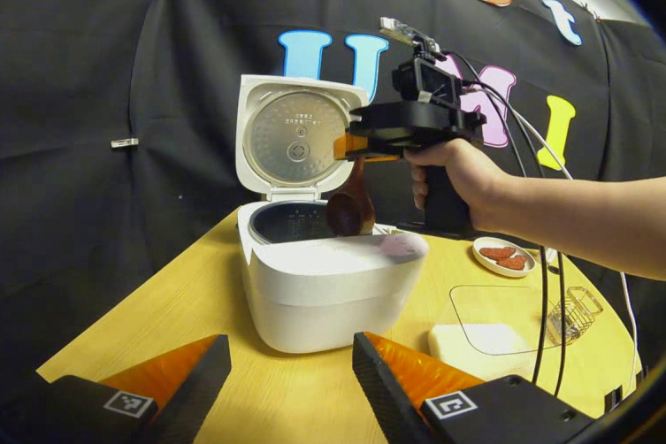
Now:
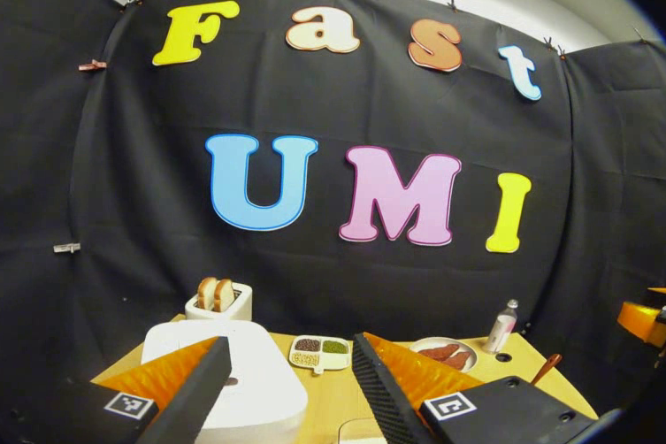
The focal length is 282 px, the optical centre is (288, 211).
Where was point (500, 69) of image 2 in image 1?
[545, 14]
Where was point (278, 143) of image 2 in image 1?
[351, 40]
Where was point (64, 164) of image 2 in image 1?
[123, 64]
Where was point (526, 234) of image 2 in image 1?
[571, 155]
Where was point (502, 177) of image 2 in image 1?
[551, 98]
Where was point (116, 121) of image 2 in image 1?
[181, 23]
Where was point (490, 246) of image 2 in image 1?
[540, 159]
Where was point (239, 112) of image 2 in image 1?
[312, 14]
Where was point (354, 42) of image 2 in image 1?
out of view
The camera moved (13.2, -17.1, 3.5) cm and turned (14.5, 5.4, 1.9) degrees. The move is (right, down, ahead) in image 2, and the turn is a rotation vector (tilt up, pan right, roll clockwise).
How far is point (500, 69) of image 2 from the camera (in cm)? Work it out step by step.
Same point in image 1: (545, 14)
Lens distortion: too large to triangulate
Depth: about 66.8 cm
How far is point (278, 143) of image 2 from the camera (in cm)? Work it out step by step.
Same point in image 1: (351, 40)
Lens distortion: too large to triangulate
Depth: about 81.0 cm
